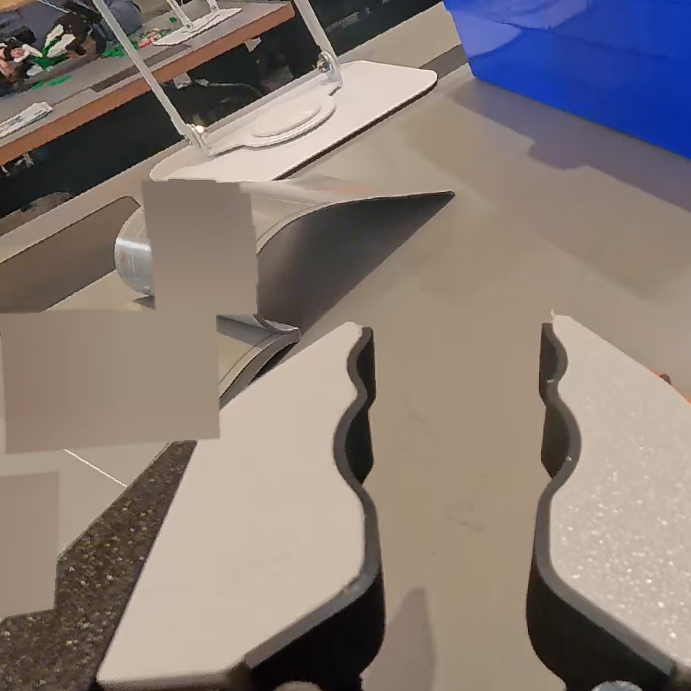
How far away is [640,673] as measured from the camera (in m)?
0.058

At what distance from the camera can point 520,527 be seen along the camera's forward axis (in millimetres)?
187

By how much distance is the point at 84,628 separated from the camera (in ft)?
0.236

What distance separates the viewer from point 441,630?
17.4 cm

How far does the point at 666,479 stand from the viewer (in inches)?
3.04

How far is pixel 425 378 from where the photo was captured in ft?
0.839

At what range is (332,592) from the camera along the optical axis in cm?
7.1

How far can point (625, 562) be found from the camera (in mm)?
67
